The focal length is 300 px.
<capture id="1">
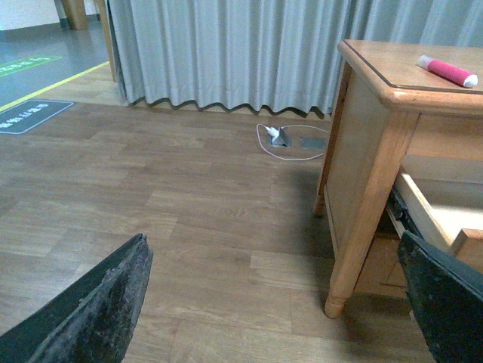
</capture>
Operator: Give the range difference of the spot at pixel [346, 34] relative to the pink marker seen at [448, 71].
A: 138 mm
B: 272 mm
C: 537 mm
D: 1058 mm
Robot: D: 1058 mm
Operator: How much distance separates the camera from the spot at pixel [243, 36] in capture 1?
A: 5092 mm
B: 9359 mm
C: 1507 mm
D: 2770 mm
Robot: C: 1507 mm
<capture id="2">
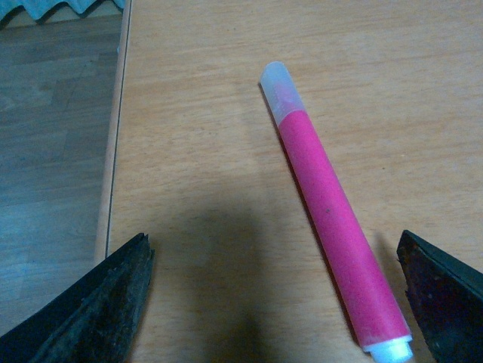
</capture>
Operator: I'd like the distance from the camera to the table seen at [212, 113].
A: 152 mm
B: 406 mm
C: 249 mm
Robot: A: 152 mm
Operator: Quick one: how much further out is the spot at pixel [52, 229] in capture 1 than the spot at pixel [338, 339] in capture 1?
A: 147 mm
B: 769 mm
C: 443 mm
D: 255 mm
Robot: D: 255 mm
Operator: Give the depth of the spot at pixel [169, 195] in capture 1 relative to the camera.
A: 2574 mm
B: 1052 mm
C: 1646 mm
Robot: B: 1052 mm
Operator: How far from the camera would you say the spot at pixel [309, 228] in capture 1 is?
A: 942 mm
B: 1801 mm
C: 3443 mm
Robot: A: 942 mm
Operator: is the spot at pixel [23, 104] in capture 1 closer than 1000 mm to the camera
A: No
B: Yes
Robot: A: No
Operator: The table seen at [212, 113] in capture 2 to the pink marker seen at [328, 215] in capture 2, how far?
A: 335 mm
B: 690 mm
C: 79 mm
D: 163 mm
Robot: C: 79 mm
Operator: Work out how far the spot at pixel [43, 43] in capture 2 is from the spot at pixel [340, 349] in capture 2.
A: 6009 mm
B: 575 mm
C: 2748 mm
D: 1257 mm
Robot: D: 1257 mm
